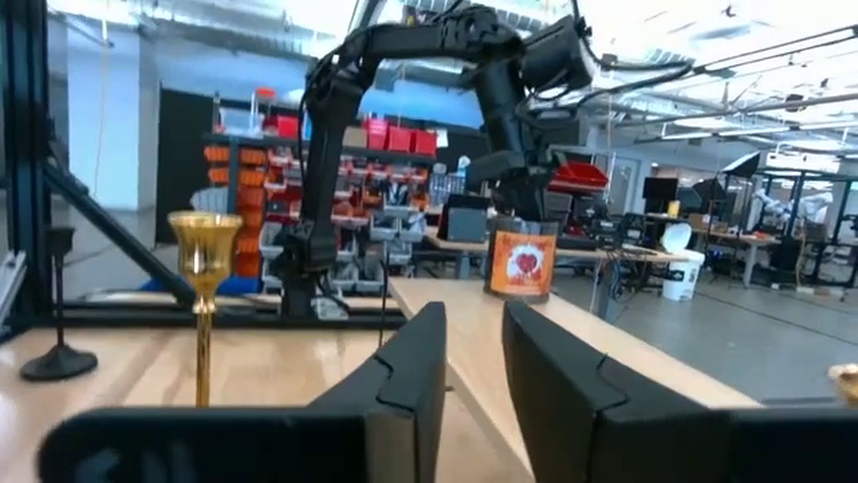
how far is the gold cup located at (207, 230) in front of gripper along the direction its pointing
96 millimeters.
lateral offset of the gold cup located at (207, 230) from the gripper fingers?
Left by 116 millimeters.
